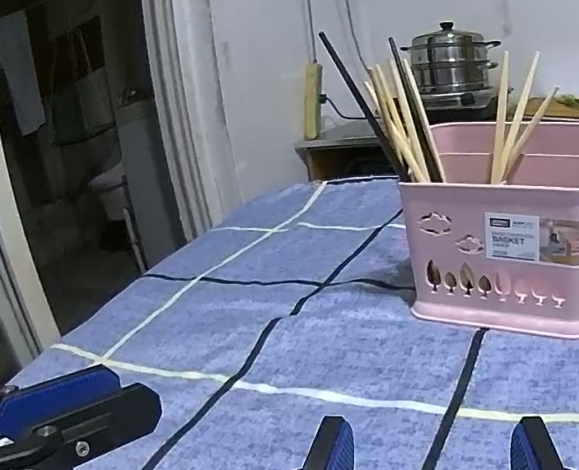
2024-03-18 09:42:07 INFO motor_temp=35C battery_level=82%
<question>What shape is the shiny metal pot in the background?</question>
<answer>The metal pot is round, like a stacked cylinder with a domed lid.</answer>
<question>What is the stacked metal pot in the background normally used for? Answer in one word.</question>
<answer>Cooking</answer>
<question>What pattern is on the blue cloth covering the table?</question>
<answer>The blue cloth has a pattern of crossing dark and pale lines that form large checks.</answer>
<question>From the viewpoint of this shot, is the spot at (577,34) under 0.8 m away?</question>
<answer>No</answer>
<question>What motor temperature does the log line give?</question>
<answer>The log line gives a motor temperature of 35C.</answer>
